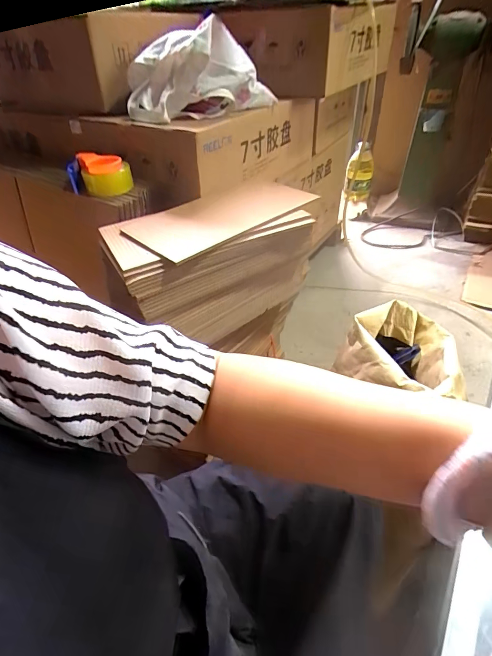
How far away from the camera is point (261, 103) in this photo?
3.336ft

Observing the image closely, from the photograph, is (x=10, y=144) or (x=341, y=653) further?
(x=10, y=144)

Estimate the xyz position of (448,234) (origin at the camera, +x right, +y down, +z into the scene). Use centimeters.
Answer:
(98.8, -45.6, 182.6)

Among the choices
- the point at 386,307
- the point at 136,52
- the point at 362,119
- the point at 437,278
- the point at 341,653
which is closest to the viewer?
the point at 341,653

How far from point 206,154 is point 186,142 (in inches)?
3.15

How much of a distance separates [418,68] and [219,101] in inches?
46.11

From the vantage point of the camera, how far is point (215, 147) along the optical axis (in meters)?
0.89

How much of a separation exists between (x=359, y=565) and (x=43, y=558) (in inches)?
15.09

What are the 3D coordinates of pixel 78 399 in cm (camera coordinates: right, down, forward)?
(-9.6, 4.1, 21.4)

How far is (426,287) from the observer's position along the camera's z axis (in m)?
1.56

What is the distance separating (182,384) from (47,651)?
14.8 centimetres

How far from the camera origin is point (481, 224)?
5.715 feet

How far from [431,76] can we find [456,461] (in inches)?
74.87

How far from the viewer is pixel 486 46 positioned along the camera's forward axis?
155.3 centimetres

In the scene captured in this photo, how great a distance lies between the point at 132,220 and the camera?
0.82m

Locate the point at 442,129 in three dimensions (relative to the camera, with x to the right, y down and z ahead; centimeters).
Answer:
(90.5, -91.3, 172.4)

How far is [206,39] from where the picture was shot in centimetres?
89.7

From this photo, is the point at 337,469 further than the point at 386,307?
No

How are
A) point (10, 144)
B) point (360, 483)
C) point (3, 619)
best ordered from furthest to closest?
point (10, 144) > point (360, 483) > point (3, 619)

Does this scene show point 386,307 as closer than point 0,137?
Yes

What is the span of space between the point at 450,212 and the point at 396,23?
0.86 m

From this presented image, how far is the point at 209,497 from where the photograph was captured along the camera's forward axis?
1.537 feet

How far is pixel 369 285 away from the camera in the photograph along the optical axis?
63.03 inches
